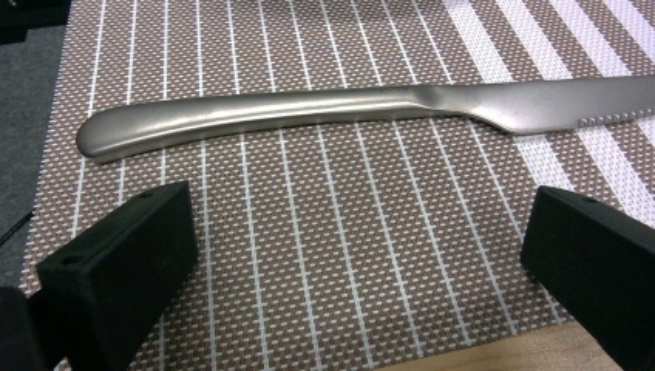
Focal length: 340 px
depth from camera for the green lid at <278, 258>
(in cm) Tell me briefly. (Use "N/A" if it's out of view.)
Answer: N/A
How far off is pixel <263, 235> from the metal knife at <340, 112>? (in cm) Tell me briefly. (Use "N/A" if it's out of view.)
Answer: The direct distance between the metal knife at <340, 112> and pixel <263, 235> works out to 4.7 cm.
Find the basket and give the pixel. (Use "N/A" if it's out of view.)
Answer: N/A
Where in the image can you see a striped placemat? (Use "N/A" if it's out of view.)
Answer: <325, 255>
